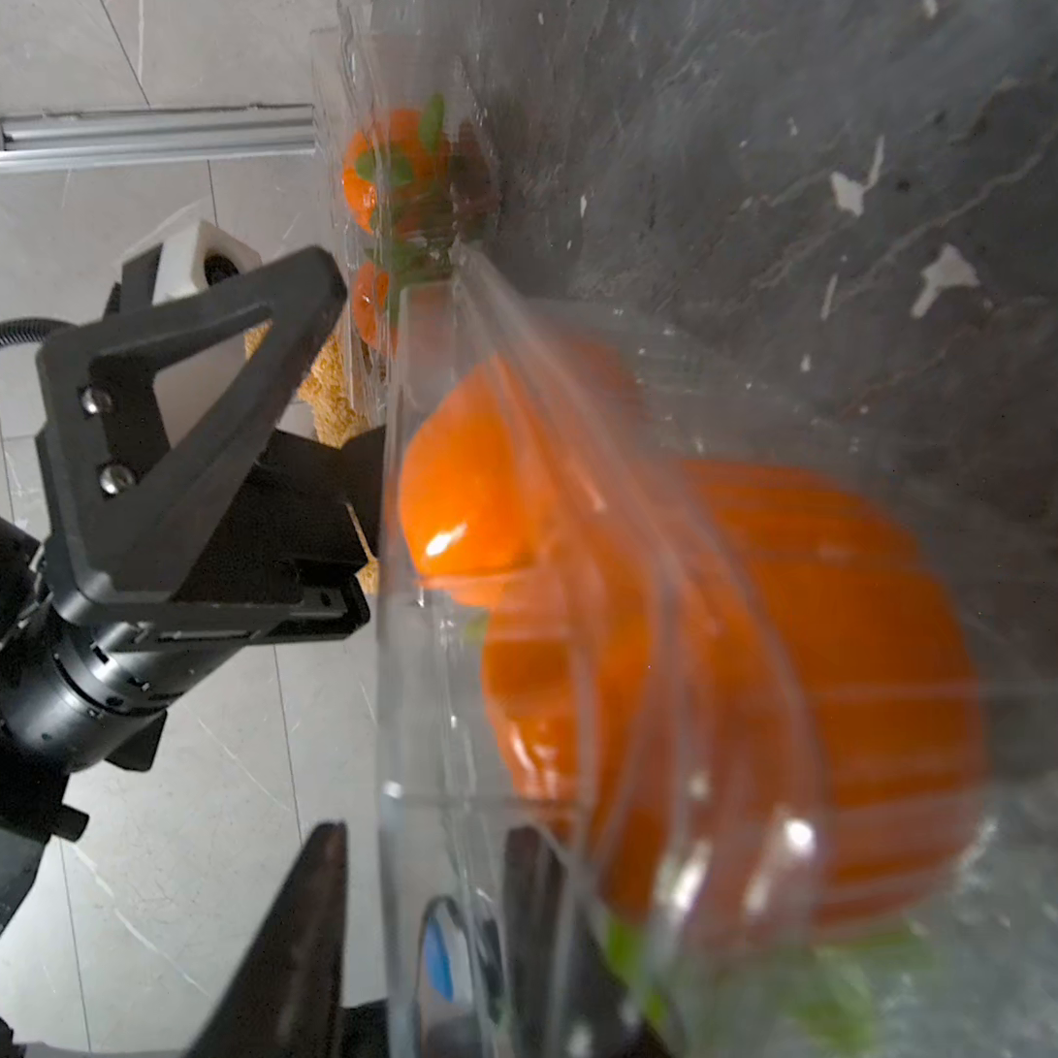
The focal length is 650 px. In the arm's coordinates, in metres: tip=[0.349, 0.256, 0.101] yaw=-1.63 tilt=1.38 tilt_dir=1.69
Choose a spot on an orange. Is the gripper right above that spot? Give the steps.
Orange: at (392, 145)
Where the gripper would land: (967, 748)
Offset right in the image: about -0.290 m
Offset up in the image: about 0.034 m
Image right, in the arm's axes = (cos(yaw), sin(yaw)) = (cos(-1.63), sin(-1.63)) = (-0.059, -0.998)
Image up, in the arm's axes = (-sin(yaw), cos(yaw)) = (0.998, -0.059)
Move = offset right * image right + offset up * image up = -0.290 * (-0.059, -0.998) + 0.034 * (0.998, -0.059) = (0.051, 0.287) m
Goal = tip + move = (0.349, 0.256) + (0.051, 0.287) = (0.400, 0.543) m
Distance to move = sqrt(0.051^2 + 0.287^2) = 0.291 m
Lined up (within 0.02 m)? 0.291 >= 0.02, so no
